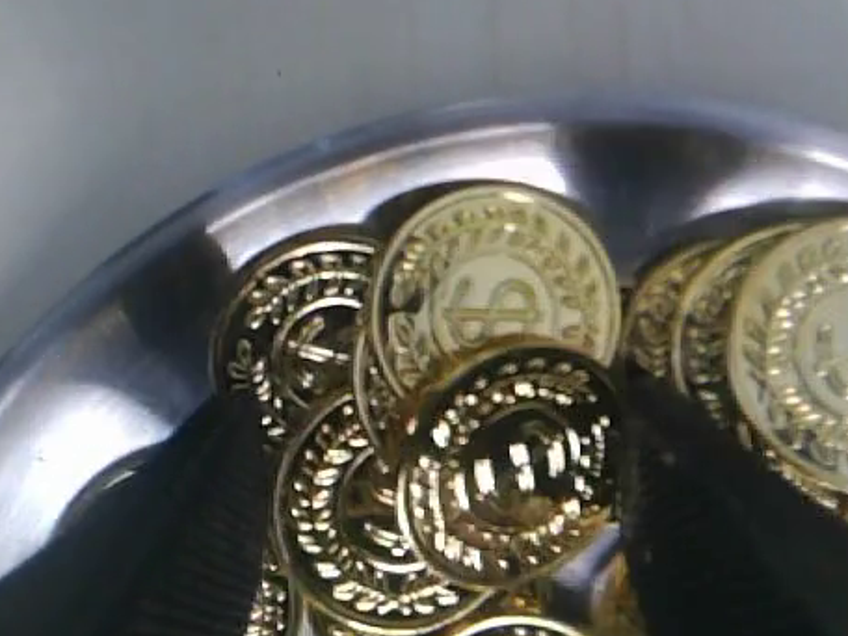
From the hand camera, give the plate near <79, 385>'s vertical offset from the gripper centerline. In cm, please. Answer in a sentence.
Move 0.5 cm up.
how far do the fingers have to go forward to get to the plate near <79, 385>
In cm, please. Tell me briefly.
About 1.0 cm.
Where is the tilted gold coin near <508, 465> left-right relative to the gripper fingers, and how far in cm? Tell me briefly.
Something like 0.9 cm to the right.
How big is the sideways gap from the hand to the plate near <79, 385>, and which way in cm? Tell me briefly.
Close to 4.9 cm to the left.
